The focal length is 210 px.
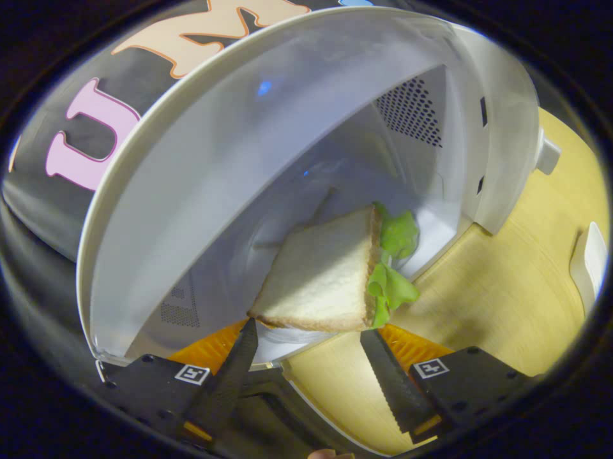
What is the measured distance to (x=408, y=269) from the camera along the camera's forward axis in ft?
0.59

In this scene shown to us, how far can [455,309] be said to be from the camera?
0.542 feet

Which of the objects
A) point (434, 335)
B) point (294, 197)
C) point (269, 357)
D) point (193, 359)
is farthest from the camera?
point (294, 197)

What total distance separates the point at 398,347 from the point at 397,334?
0.60 inches

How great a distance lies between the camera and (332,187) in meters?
0.26

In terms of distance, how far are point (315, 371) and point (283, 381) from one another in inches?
1.84

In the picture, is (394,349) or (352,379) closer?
(394,349)

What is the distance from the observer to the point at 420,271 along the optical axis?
0.18m

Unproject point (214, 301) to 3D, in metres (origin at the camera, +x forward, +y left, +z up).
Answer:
(0.230, 0.119, -0.105)

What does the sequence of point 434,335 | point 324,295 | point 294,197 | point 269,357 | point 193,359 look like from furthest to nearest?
point 294,197
point 269,357
point 434,335
point 324,295
point 193,359

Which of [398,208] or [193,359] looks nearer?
[193,359]

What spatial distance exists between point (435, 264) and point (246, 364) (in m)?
0.22

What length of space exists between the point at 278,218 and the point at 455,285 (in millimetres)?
250

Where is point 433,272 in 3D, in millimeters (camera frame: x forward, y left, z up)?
(201, -150, -56)

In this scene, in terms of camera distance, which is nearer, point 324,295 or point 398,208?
point 324,295

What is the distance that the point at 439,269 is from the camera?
198 millimetres

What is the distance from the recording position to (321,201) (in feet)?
0.84

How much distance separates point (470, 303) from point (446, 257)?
2.78 inches

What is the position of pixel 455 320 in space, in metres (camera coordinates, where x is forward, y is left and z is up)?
(0.159, -0.165, -0.113)

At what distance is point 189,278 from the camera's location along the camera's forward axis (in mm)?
231

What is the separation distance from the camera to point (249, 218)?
0.31 m

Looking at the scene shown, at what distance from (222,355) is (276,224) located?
8.61 inches

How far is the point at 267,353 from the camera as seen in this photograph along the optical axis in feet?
0.66
